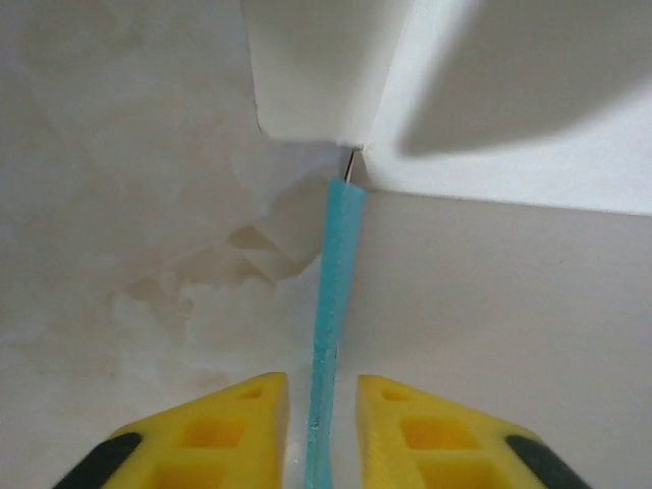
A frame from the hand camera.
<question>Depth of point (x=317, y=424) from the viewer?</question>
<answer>126 mm.</answer>
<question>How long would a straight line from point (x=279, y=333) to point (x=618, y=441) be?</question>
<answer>120 mm.</answer>
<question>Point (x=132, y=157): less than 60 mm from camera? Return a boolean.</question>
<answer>False</answer>
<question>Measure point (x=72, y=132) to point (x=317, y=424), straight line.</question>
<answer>118 mm.</answer>
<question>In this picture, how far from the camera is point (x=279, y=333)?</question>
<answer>128 mm.</answer>
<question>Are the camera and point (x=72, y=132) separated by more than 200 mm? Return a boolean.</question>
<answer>False</answer>
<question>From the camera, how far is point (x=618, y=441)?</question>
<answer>133 mm.</answer>
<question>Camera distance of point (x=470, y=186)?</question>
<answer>123 mm.</answer>
